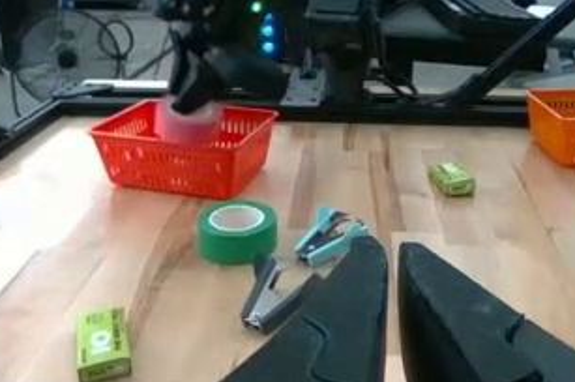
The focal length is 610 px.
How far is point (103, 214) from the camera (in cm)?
50.9
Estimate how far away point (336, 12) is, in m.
0.68
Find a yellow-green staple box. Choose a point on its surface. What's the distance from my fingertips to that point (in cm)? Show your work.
Where the fingertips would meet: at (393, 266), depth ≈ 11.0 cm
Yellow-green staple box: at (103, 345), depth ≈ 33.9 cm
Ahead = object depth − fingertip depth = 33.9 − 11.0 = 22.9 cm
Right of the fingertips ≈ -14.1 cm
Down from the fingertips ≈ 8.5 cm
Straight-line distance = √(ahead² + right² + down²) = √(22.9² + (-14.1)² + 8.5²) = 28.2 cm
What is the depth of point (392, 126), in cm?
72.1
